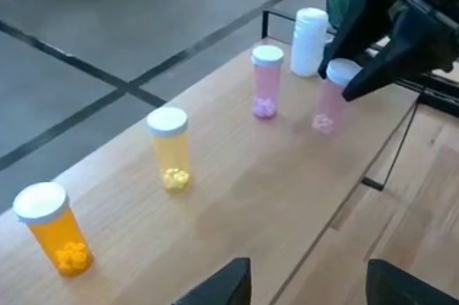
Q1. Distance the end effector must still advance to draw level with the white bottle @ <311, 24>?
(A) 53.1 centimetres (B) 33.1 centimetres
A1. B

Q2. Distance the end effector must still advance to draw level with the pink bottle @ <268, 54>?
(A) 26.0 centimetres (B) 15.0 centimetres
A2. A

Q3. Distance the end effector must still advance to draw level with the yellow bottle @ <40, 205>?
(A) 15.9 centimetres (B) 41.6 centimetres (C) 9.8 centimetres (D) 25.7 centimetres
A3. C

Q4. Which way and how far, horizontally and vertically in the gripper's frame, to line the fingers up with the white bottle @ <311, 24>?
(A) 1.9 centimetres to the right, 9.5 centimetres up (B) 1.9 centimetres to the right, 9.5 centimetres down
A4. A

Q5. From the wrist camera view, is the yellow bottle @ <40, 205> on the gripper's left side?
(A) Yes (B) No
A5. A

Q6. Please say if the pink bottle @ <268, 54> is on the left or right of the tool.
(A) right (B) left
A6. B

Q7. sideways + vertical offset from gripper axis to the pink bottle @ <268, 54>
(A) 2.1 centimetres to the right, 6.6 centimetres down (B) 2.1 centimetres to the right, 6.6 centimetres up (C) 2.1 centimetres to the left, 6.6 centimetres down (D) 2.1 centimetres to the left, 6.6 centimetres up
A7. D

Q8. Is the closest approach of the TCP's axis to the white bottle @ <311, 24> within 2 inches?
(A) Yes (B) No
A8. B

